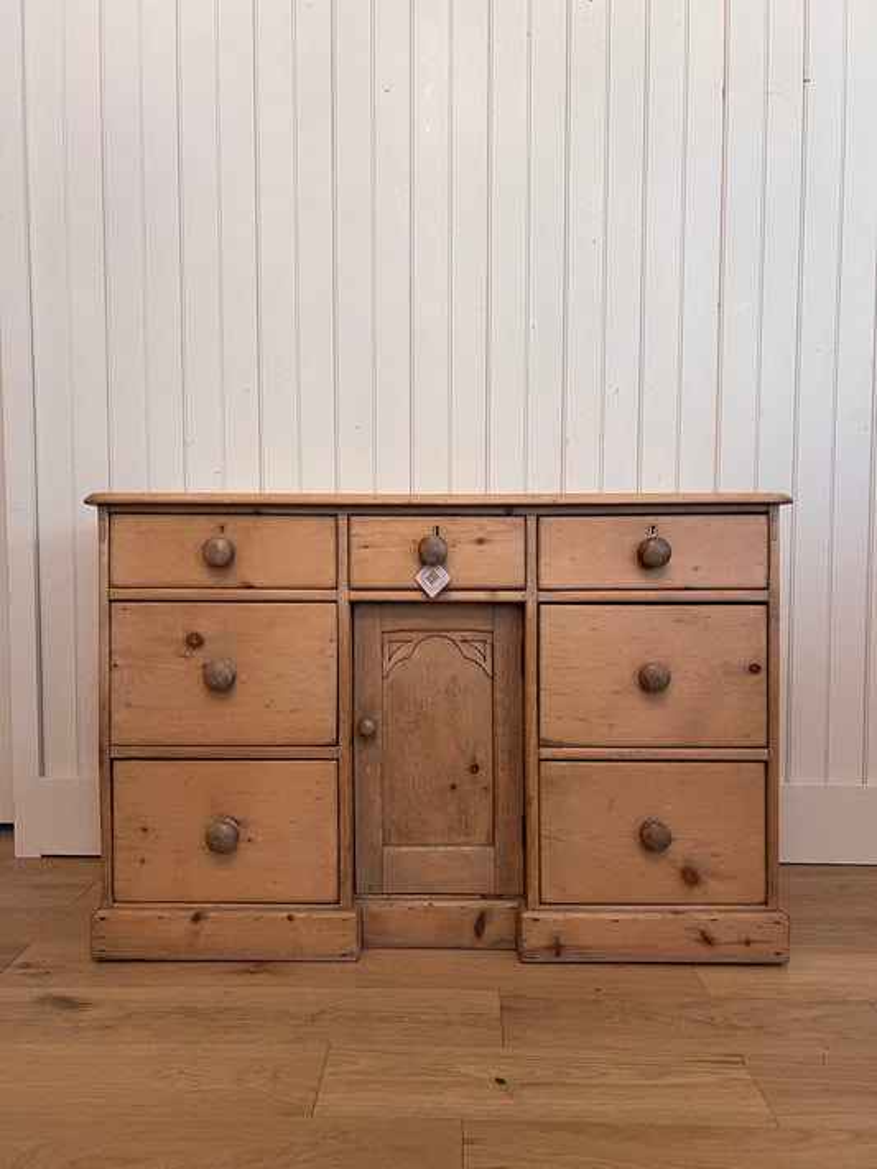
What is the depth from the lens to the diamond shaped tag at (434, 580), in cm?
162.2
